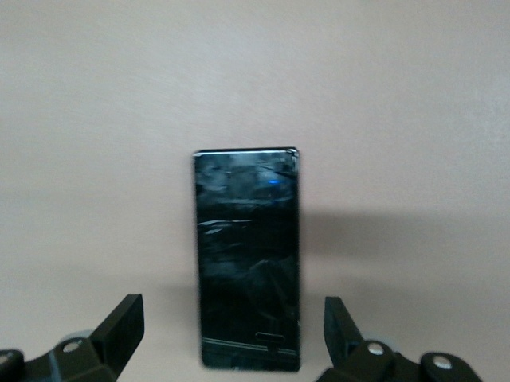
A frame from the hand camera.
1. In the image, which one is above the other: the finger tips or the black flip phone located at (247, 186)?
the black flip phone located at (247, 186)
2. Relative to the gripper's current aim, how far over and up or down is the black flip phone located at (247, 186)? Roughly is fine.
right 0 centimetres; up 6 centimetres
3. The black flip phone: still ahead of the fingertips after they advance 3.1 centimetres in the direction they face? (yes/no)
yes
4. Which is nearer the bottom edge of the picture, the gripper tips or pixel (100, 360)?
pixel (100, 360)
